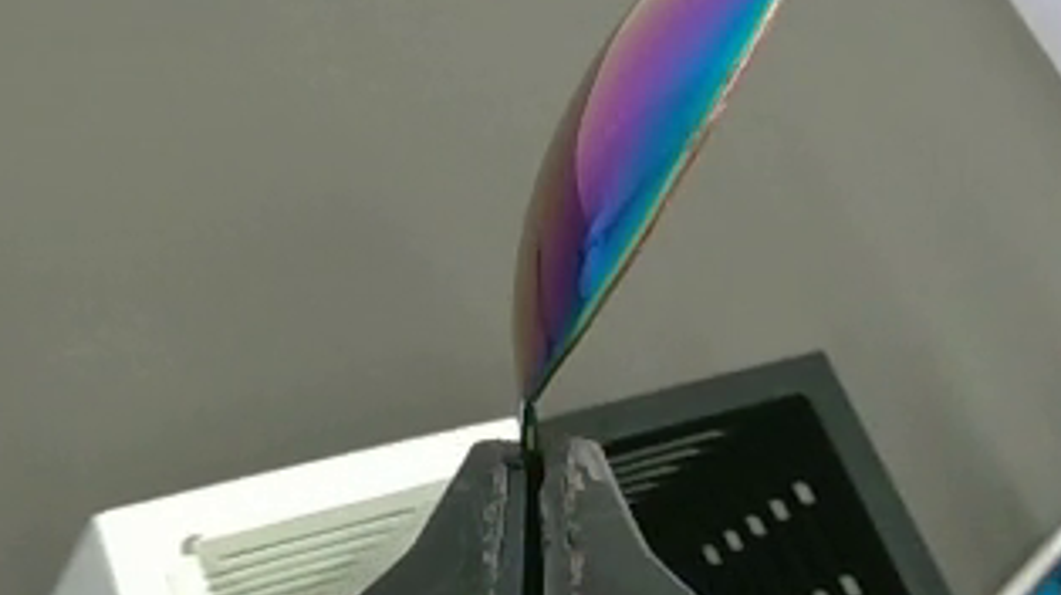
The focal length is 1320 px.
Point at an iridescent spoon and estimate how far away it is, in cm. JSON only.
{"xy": [650, 99], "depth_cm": 11.9}
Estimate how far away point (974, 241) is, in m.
0.67
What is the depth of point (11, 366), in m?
0.42
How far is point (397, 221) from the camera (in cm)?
51.4
